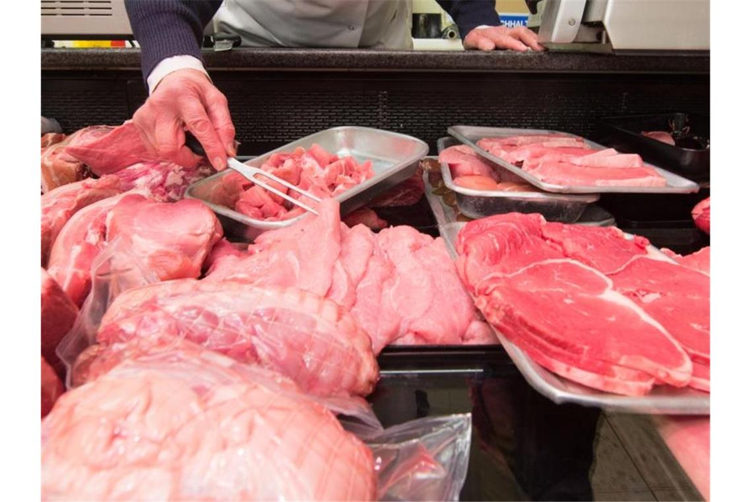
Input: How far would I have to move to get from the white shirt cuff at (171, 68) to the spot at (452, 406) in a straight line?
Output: The distance is about 62.0 cm.
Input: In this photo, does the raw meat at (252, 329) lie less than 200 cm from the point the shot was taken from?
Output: yes
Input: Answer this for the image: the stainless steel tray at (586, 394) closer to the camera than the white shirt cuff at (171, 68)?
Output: yes
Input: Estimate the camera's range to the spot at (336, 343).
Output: The depth is 75.2 cm.
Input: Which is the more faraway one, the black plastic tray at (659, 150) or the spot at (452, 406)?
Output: That's the black plastic tray at (659, 150).
